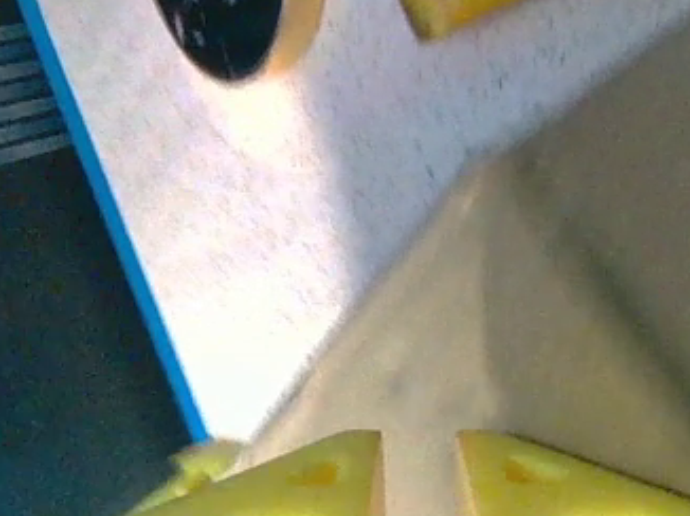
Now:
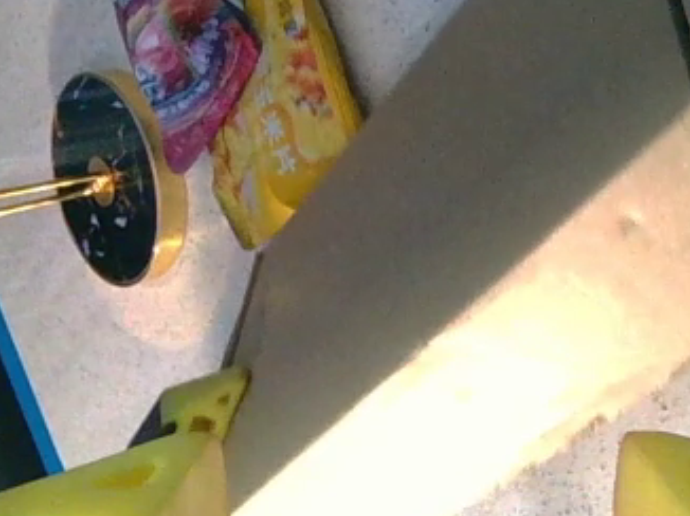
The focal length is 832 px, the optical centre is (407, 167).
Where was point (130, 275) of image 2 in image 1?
[239, 70]
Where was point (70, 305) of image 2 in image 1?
[158, 102]
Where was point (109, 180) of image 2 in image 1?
out of view
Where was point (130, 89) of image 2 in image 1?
out of view
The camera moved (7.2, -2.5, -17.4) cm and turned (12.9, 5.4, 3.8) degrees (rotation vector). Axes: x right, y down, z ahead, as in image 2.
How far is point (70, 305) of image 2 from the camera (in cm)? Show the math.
In image 1: (158, 102)
Lens distortion: small
With the camera's turn undone = (158, 102) rotated by (-12.9, -5.4, -3.8) degrees = (69, 312)
Parallax in y = 312 - 305 = 7 px, too small to triangulate
Depth ≈ 70.7 cm
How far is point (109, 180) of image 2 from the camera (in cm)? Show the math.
In image 1: out of view, so can't triangulate
Depth ≈ 57.7 cm
